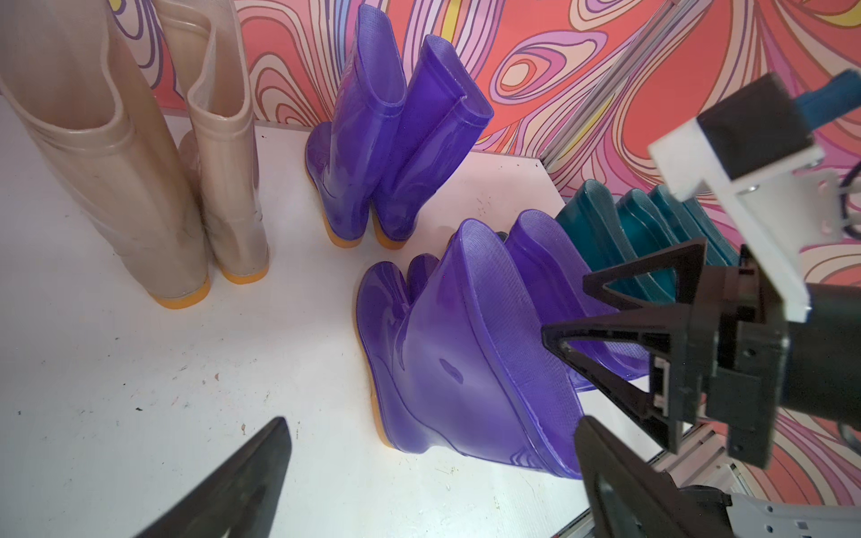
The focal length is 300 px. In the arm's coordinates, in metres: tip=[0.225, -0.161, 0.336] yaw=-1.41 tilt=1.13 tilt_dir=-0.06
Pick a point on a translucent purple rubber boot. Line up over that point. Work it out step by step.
Translucent purple rubber boot: at (446, 114)
Where the gripper would land: (311, 476)
Error right in the picture ≈ 0.051 m
Error up in the picture ≈ 0.318 m
Picture right, in the arm's axes = (cos(yaw), sin(yaw)) = (cos(-1.41), sin(-1.41)) = (0.160, -0.987)
Picture up, in the arm's axes = (-sin(yaw), cos(yaw)) = (0.987, 0.160)
Move = error right × picture right + error up × picture up = 0.051 × (0.160, -0.987) + 0.318 × (0.987, 0.160) = (0.322, 0.001) m
Goal = tip + move = (0.225, -0.161) + (0.322, 0.001) = (0.547, -0.160) m
Length of the move = √(0.322² + 0.001²) = 0.322 m
Already lined up (within 0.02 m)? 0.322 ≥ 0.02, so no
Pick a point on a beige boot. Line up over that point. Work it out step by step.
Beige boot: at (198, 23)
Where the gripper would land: (311, 476)
Error right in the picture ≈ -0.172 m
Error up in the picture ≈ 0.264 m
Picture right, in the arm's axes = (cos(yaw), sin(yaw)) = (cos(-1.41), sin(-1.41)) = (0.160, -0.987)
Picture up, in the arm's axes = (-sin(yaw), cos(yaw)) = (0.987, 0.160)
Move = error right × picture right + error up × picture up = -0.172 × (0.160, -0.987) + 0.264 × (0.987, 0.160) = (0.233, 0.212) m
Goal = tip + move = (0.225, -0.161) + (0.233, 0.212) = (0.458, 0.051) m
Length of the move = √(0.233² + 0.212²) = 0.315 m
Already lined up (within 0.02 m)? 0.315 ≥ 0.02, so no
